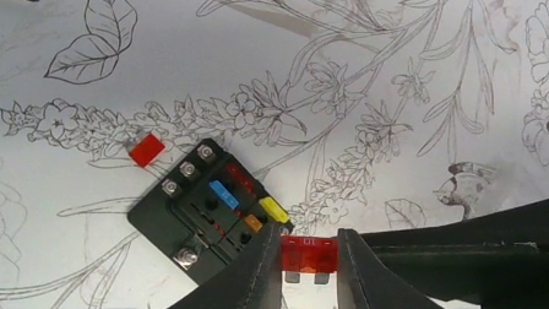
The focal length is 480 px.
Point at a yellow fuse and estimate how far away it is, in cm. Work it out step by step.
Location: (270, 205)
Edge pixels: (263, 199), (285, 221)
Size in the image = sqrt((285 - 263)^2 + (221 - 199)^2) = 31 px
True size: about 2.0 cm
Depth = focal length * true size / size in the image = 480 * 2.0 / 31 = 31.0 cm
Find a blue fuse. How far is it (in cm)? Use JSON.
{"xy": [218, 189], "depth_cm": 27.7}
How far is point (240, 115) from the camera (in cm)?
31.6
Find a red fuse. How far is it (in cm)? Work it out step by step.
Location: (305, 254)
Edge pixels: (308, 272), (310, 237)
Size in the image = sqrt((310 - 308)^2 + (272 - 237)^2) = 35 px
True size: about 1.1 cm
Depth = focal length * true size / size in the image = 480 * 1.1 / 35 = 15.1 cm
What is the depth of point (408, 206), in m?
0.38
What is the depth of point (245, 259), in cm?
11.1
